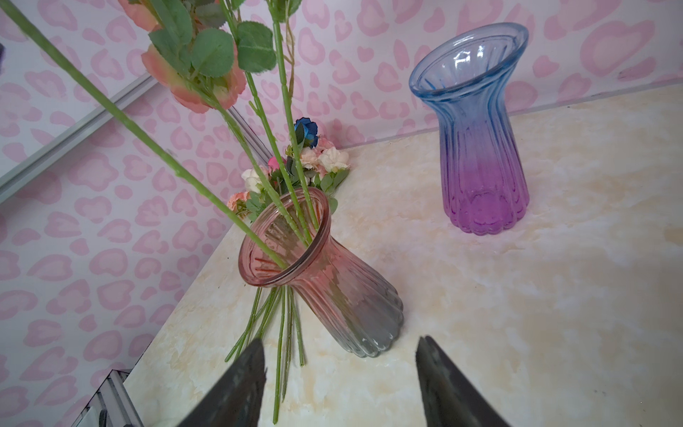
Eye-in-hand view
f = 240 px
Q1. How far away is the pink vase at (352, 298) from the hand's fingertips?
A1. 16.5 cm

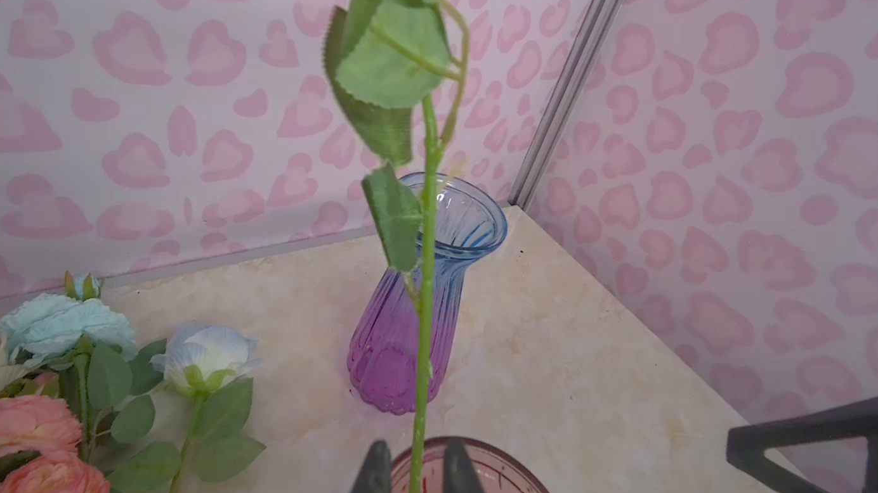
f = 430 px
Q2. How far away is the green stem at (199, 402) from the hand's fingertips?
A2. 35.3 cm

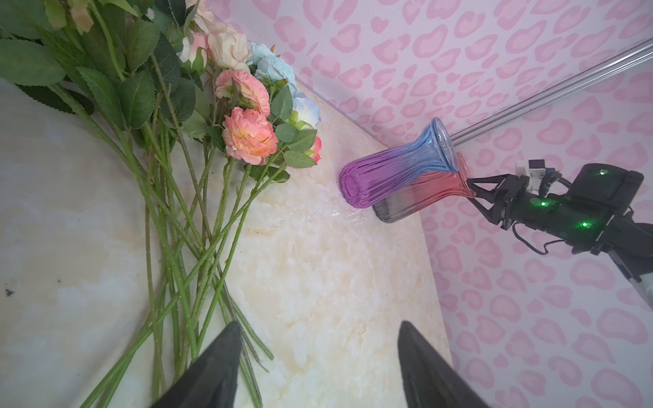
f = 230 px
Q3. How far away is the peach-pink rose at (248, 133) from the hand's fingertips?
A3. 25.3 cm

